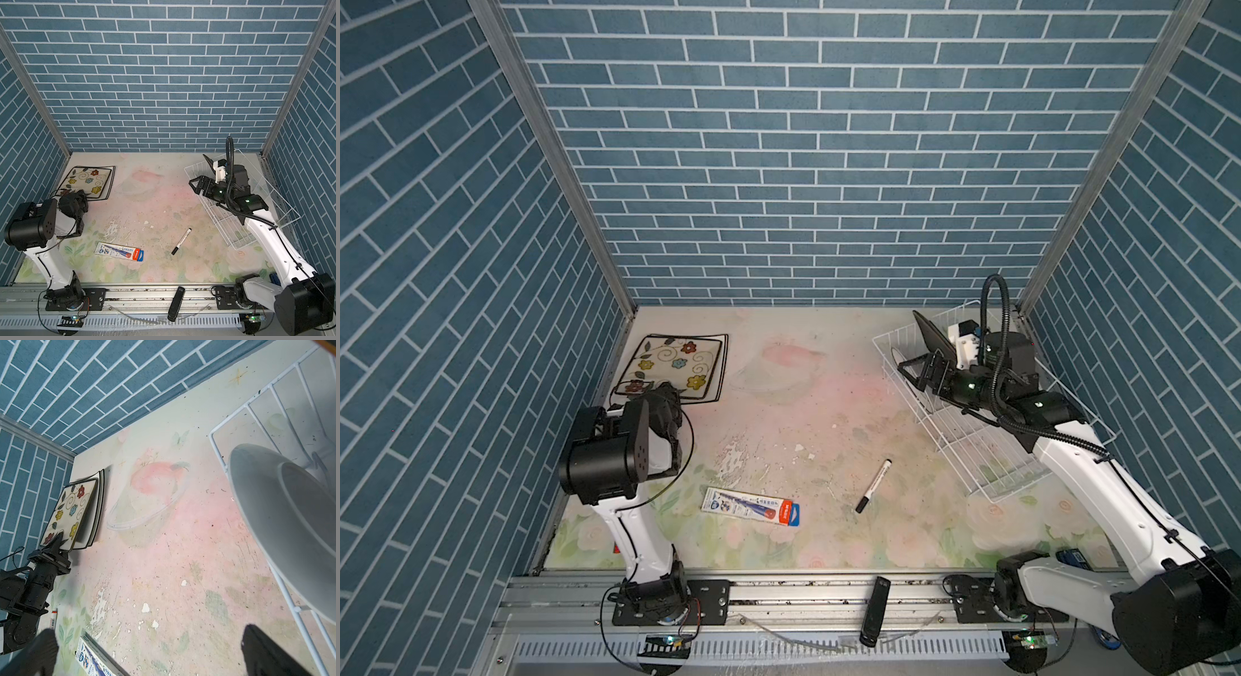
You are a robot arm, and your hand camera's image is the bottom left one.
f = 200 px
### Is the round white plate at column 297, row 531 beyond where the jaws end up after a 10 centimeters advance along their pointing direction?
no

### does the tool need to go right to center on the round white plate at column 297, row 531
yes

